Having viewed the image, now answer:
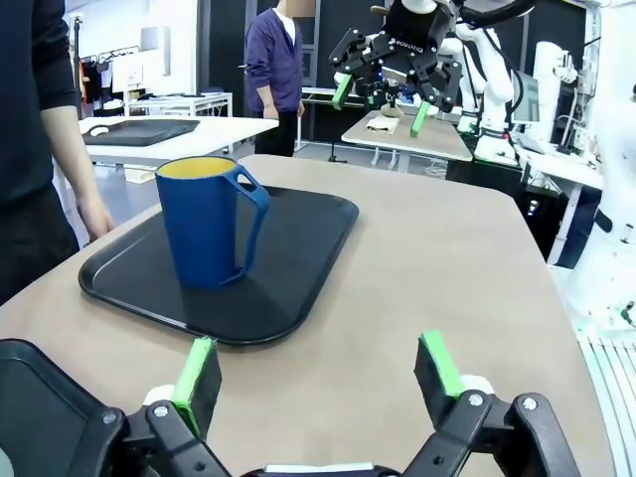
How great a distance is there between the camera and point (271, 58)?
6.025ft

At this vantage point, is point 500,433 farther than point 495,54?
No

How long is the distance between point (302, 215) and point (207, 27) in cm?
521.1

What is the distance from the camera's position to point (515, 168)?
1.49m

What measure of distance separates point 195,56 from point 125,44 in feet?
4.64

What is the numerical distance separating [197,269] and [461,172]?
1.65m

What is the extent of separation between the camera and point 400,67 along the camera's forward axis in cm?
36.9

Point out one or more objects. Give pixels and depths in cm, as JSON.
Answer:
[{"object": "mug", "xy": [205, 220], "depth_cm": 31.3}]

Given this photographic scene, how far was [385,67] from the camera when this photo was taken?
373mm

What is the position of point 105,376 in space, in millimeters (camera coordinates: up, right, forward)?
(-105, -169, 240)

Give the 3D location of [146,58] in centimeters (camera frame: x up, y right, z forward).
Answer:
(215.1, -195.9, 343.4)

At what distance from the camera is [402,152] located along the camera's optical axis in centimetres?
155.2

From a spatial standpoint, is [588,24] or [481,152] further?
[588,24]

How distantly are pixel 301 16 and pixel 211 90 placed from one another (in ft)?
11.06

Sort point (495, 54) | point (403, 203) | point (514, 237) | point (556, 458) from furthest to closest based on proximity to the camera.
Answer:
point (495, 54)
point (403, 203)
point (514, 237)
point (556, 458)

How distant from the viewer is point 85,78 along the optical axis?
4.50 meters

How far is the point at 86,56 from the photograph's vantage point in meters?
4.72

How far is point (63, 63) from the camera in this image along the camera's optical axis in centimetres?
40.6
